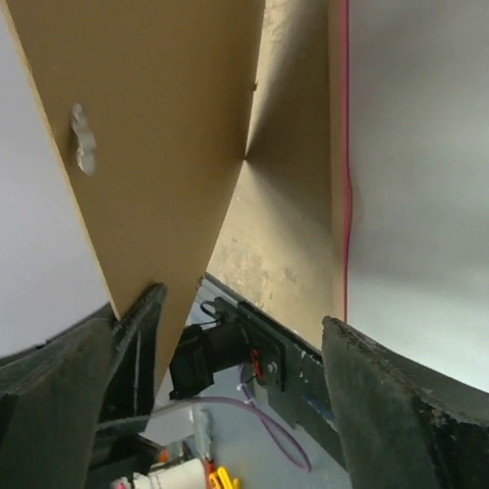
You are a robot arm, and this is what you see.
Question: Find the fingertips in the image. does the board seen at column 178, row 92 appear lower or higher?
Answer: The board seen at column 178, row 92 is higher in the image.

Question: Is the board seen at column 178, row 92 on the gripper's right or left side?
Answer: Left for the board seen at column 178, row 92.

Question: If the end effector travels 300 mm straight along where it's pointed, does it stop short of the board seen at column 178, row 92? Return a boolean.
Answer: False

